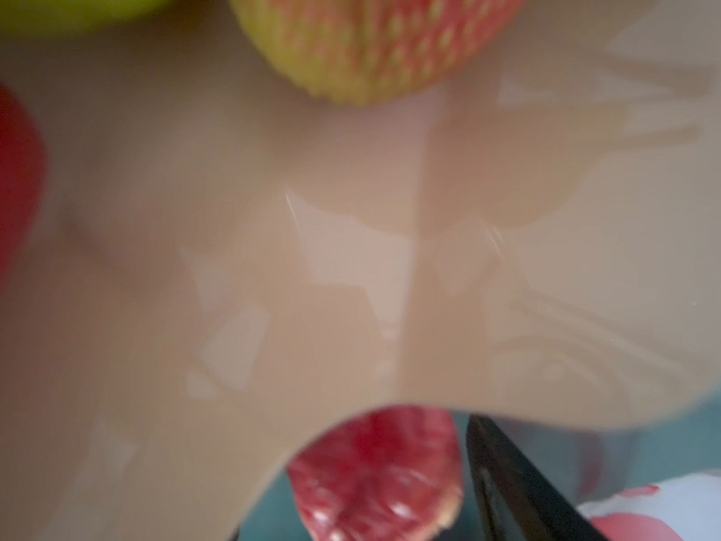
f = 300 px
pixel column 252, row 498 ↔ pixel column 452, row 473 distance (centimetres): 6.6
pixel column 496, row 491 ↔ pixel column 523, row 476 distance (centimetres): 1.2
pixel column 502, row 456 ↔ pixel column 528, row 497 distance (centimetres): 1.2
